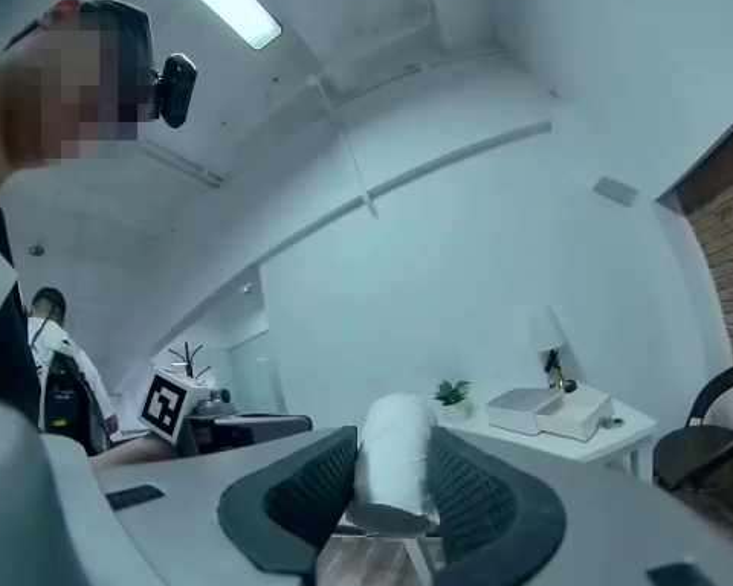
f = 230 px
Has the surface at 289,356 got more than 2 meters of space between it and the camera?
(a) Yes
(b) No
(b) No
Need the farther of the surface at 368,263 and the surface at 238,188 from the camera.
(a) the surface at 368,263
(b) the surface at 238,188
(b) the surface at 238,188
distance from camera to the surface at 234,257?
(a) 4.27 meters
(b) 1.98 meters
(b) 1.98 meters
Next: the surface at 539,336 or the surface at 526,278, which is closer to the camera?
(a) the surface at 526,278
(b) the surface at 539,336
(b) the surface at 539,336
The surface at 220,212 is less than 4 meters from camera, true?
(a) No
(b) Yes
(b) Yes
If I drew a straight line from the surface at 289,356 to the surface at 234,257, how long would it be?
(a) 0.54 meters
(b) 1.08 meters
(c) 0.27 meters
(b) 1.08 meters
